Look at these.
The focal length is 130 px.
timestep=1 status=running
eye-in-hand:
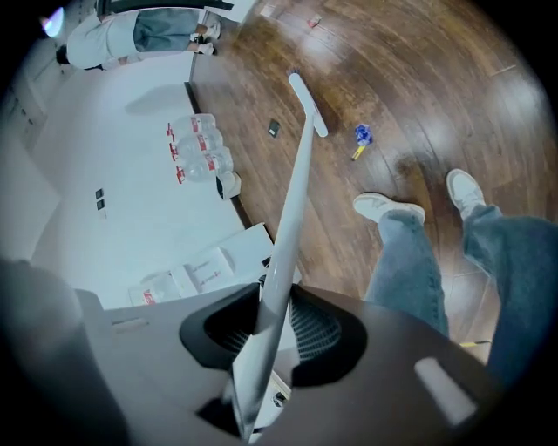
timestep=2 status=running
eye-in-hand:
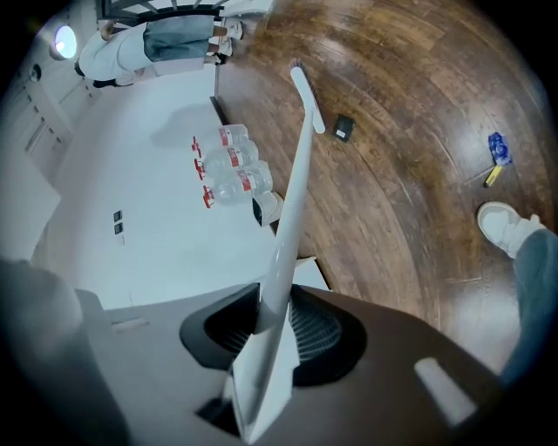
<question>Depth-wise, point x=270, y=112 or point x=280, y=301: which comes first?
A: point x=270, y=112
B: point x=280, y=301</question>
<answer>B</answer>
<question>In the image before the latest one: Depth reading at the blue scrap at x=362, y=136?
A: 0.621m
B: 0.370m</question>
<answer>B</answer>
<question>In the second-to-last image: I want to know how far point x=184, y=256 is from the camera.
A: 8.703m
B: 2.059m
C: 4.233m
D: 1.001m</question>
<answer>D</answer>
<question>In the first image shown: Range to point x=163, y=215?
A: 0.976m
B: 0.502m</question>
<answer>A</answer>
